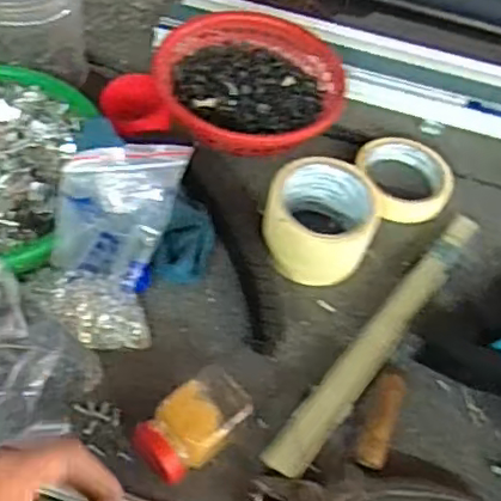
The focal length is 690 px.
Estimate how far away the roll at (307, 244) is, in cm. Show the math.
Edges: (321, 156), (321, 286)
Real span ≈ 12.1 cm
Apparent span = 286 - 156 = 130 px
Distance = focal length * real span / apparent span = 690 * 12.1 / 130 = 64.2 cm
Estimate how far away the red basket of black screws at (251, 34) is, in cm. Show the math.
Edges: (154, 83), (346, 83)
Real span ≈ 20.9 cm
Apparent span = 346 - 154 = 192 px
Distance = focal length * real span / apparent span = 690 * 20.9 / 192 = 75.1 cm
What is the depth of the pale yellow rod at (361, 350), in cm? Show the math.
Edges: (470, 220), (275, 471)
Real span ≈ 27.7 cm
Apparent span = sqrt((470 - 275)^2 + (471 - 220)^2) = 318 px
Distance = focal length * real span / apparent span = 690 * 27.7 / 318 = 60.1 cm
